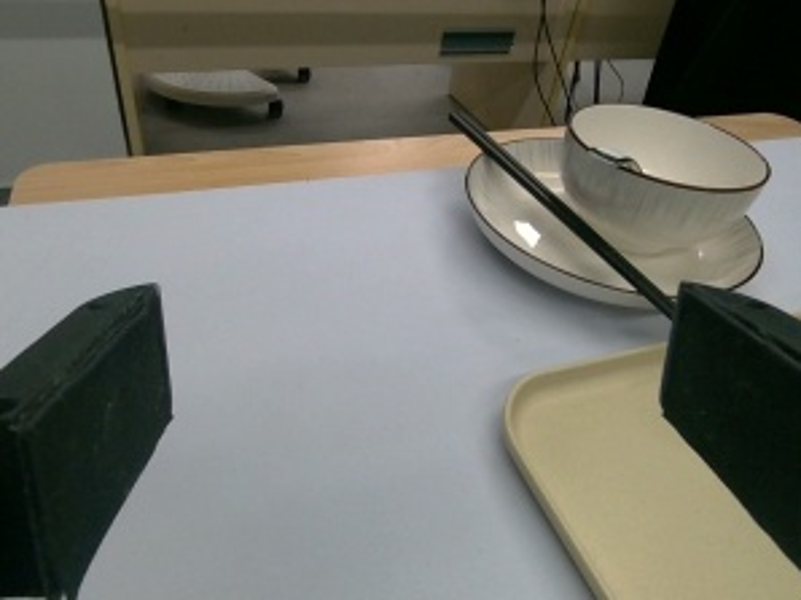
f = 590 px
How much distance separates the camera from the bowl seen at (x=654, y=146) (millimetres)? Maybe 388 millimetres.
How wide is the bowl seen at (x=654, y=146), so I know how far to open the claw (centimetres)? Approximately 11.2 centimetres.
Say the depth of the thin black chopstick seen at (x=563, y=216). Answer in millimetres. Close to 339 millimetres.
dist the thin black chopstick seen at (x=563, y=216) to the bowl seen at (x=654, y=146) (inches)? Just about 4.2 inches.
